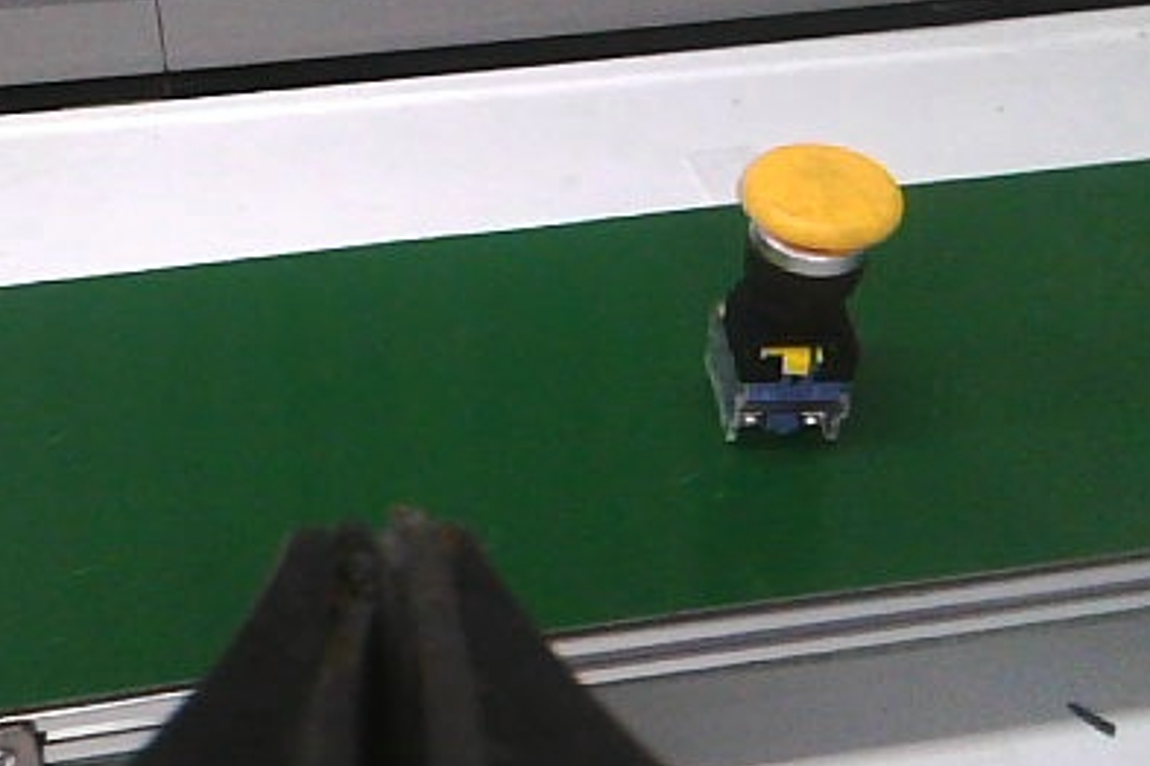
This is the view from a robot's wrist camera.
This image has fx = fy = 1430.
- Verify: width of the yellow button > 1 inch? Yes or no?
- Yes.
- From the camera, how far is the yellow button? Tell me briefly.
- The range from the camera to the yellow button is 13.7 inches.
